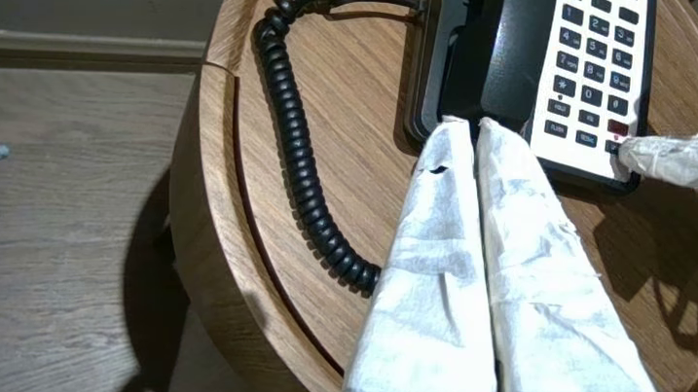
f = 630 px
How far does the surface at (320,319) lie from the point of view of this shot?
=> about 31.2 cm
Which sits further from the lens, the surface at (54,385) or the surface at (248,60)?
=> the surface at (54,385)
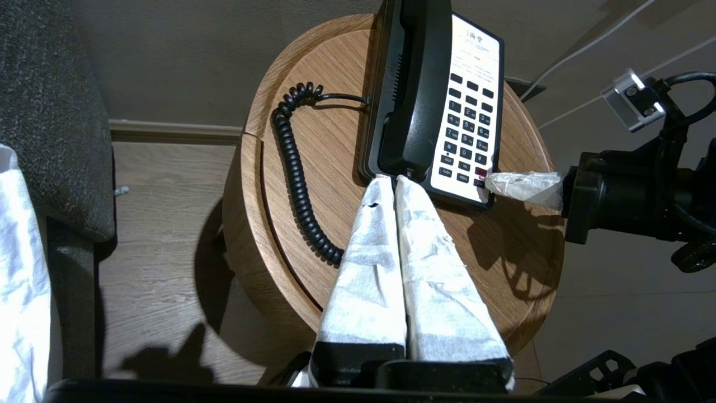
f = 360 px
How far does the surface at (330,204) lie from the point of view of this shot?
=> about 33.4 cm
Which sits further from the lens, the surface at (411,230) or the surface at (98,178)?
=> the surface at (98,178)
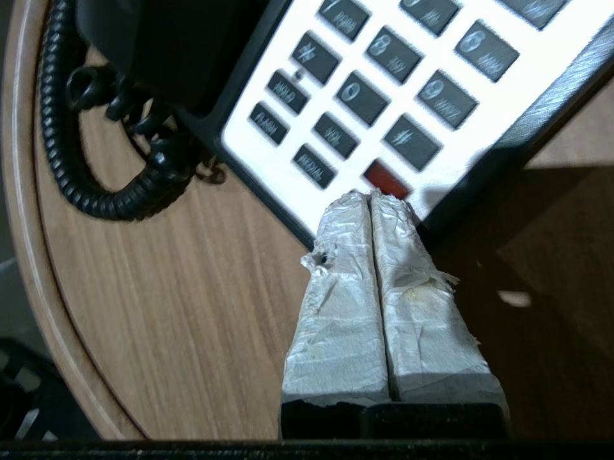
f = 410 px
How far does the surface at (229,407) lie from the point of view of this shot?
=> about 20.3 cm
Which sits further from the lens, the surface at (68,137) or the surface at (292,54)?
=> the surface at (68,137)
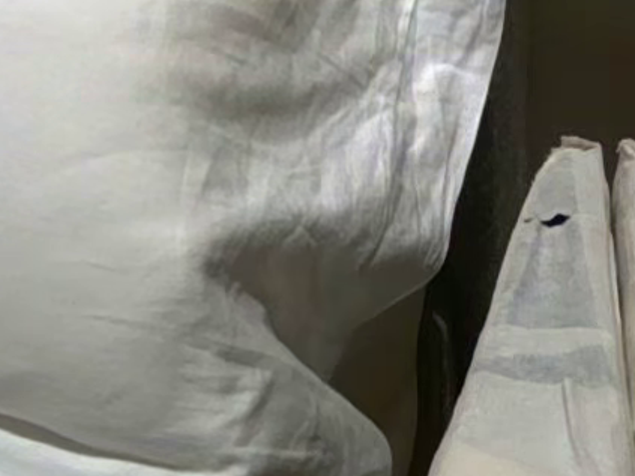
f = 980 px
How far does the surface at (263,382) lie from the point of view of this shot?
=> about 28.4 cm
